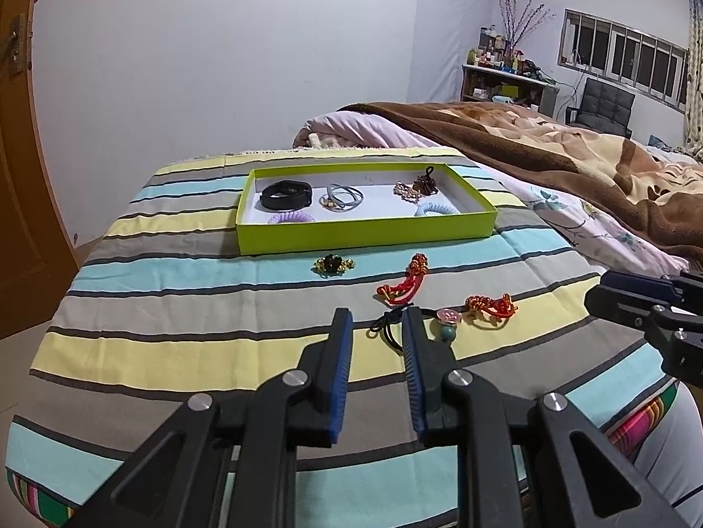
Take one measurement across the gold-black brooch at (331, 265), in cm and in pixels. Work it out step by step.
Actual size ≈ 3.9 cm
Opposite edges: (313, 265), (354, 265)
Size in pixels = 354 - 313 = 41 px
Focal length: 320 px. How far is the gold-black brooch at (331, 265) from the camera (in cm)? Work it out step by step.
Distance = focal length * actual size / size in pixels = 320 * 3.9 / 41 = 30.4 cm
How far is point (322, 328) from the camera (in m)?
0.228
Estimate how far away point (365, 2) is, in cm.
137.9
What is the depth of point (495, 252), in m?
0.328
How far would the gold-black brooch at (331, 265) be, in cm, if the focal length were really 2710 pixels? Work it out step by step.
Distance = focal length * actual size / size in pixels = 2710 * 3.9 / 41 = 257.8 cm
